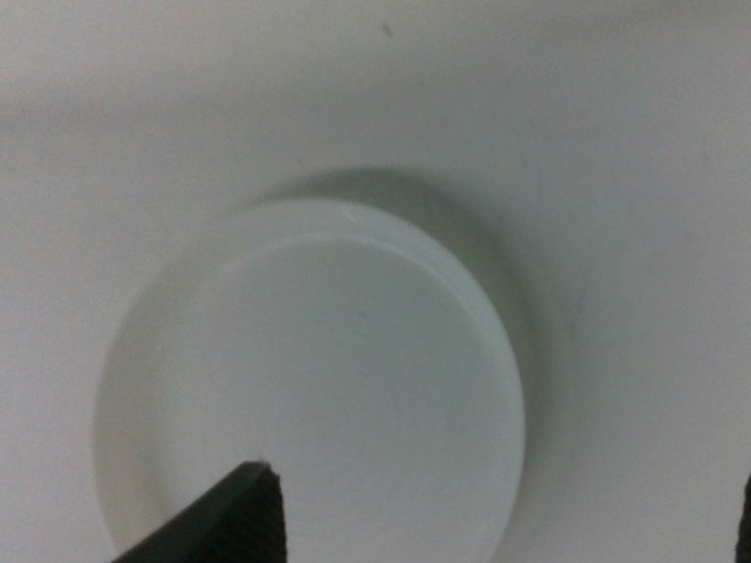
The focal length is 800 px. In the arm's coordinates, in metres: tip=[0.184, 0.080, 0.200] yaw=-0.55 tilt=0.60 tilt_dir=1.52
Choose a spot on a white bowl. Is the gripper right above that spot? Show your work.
White bowl: pixel (317, 404)
Where the gripper would land: (646, 474)
Error right in the image ≈ -0.128 m
Error up in the image ≈ 0.026 m
Image right, in the arm's axes = (cos(yaw), sin(yaw)) = (cos(-0.55), sin(-0.55)) = (0.853, -0.523)
Image up, in the arm's axes = (-sin(yaw), cos(yaw)) = (0.523, 0.853)
Move = error right × image right + error up × image up = -0.128 × (0.853, -0.523) + 0.026 × (0.523, 0.853) = (-0.096, 0.089) m
Target = tip + move = (0.184, 0.080) + (-0.096, 0.089) = (0.088, 0.169) m
Length of the move = √((-0.096)² + 0.089²) = 0.131 m
Lined up (within 0.02 m)? 0.131 ≥ 0.02, so no
